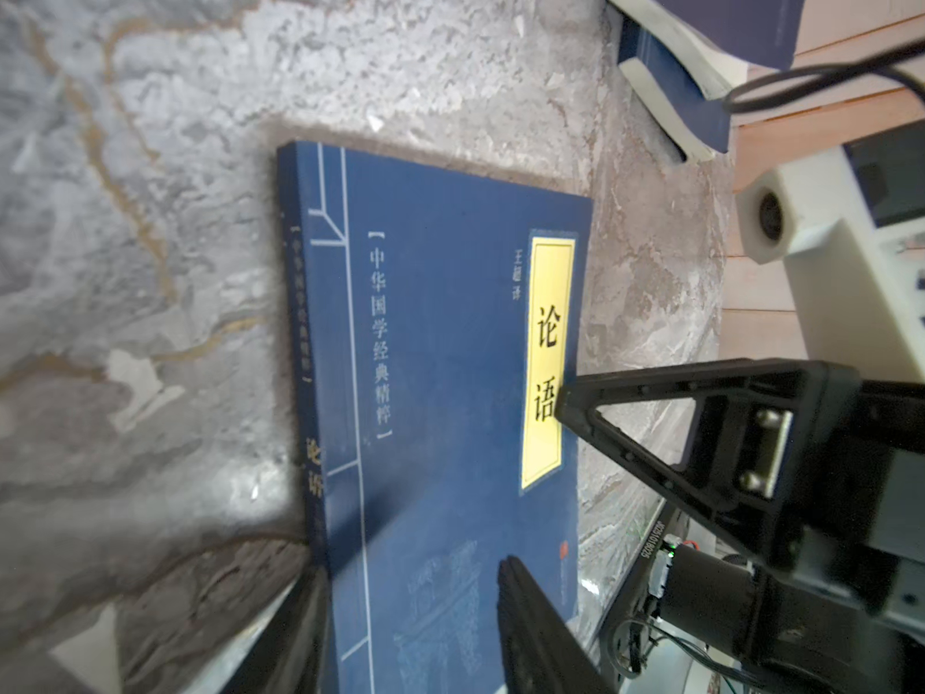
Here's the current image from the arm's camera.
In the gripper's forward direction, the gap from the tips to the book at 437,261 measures 43mm.
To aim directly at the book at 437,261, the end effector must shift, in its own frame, up.
